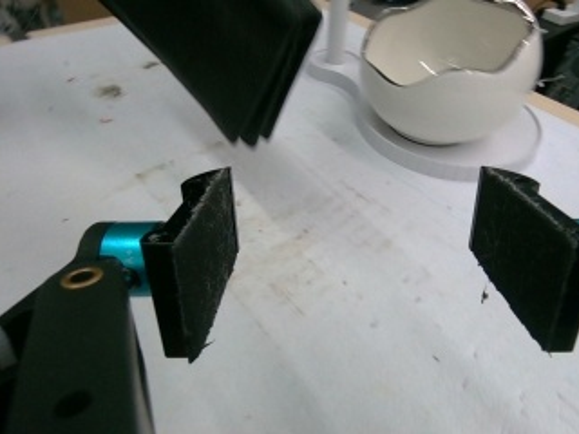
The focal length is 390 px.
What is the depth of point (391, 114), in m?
0.300
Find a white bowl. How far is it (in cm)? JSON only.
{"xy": [449, 49], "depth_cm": 34.7}
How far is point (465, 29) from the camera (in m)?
0.327
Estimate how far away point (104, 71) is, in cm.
41.9
